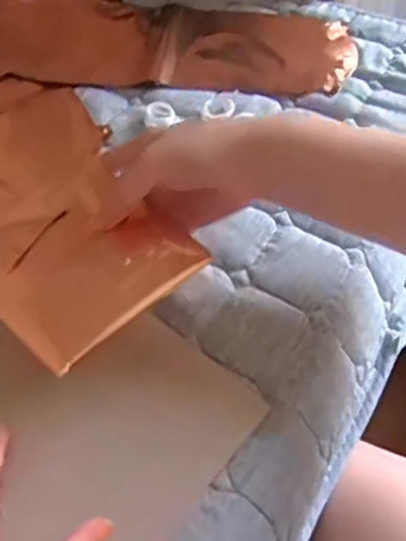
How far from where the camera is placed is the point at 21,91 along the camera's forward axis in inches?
22.88

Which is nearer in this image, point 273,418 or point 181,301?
point 273,418

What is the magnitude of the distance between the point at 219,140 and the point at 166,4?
34.1cm

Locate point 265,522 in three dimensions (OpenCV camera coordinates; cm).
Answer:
(3.8, 15.1, 38.8)

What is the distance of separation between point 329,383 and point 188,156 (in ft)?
0.609

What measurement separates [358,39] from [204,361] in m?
0.382

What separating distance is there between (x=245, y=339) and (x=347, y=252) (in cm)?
10.8

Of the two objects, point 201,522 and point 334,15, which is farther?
point 334,15

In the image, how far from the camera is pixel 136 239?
0.424 m

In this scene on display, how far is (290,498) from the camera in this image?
41.1cm

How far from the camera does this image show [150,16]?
0.671 metres

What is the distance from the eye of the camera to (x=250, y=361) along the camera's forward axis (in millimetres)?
430

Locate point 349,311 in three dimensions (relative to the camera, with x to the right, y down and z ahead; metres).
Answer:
(0.107, 0.030, 0.454)

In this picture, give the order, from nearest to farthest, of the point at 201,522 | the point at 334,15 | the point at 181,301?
the point at 201,522, the point at 181,301, the point at 334,15

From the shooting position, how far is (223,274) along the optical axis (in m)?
0.468

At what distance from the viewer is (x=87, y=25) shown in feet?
2.168

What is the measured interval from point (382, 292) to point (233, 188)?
166 millimetres

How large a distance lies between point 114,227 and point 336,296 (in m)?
0.166

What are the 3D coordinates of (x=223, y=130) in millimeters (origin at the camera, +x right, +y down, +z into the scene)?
(13, -90, 394)

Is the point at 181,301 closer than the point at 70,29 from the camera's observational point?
Yes

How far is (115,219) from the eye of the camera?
425 millimetres

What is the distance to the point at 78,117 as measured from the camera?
22.03 inches

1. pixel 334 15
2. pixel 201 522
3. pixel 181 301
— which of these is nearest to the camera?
pixel 201 522
